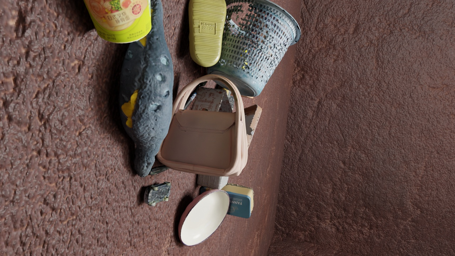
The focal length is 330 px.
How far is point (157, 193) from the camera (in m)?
0.709
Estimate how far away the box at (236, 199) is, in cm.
104.9
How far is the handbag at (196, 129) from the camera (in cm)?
74.1
